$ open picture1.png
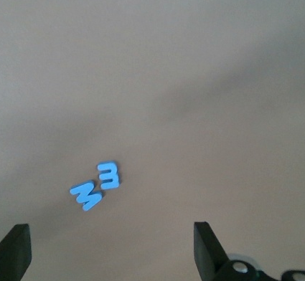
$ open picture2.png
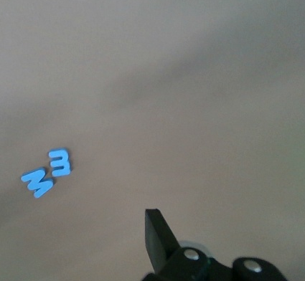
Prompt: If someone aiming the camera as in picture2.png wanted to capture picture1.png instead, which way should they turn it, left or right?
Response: left

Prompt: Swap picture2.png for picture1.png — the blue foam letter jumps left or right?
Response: right

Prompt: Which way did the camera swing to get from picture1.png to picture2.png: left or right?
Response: right

